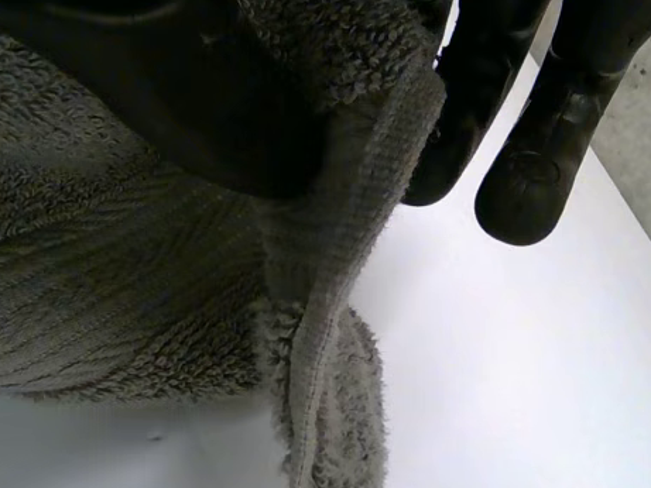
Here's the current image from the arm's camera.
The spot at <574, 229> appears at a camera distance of 417 millimetres.
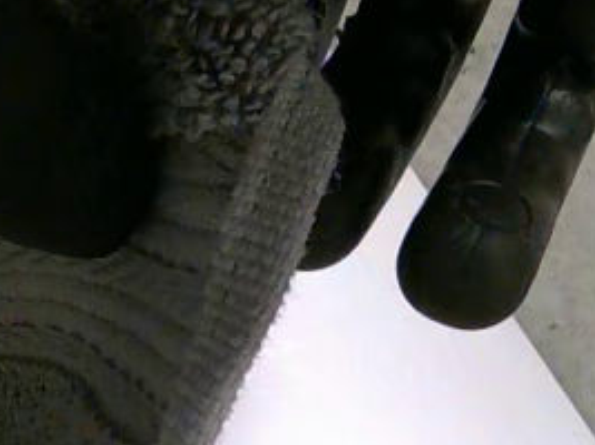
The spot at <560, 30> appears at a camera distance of 134 millimetres.
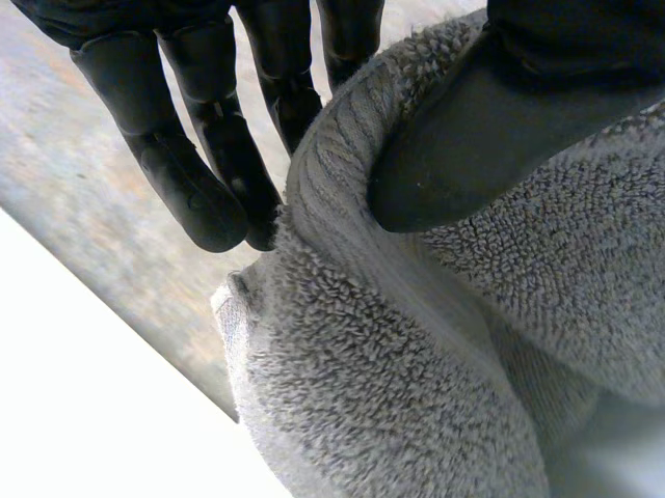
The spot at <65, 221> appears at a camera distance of 640 millimetres.
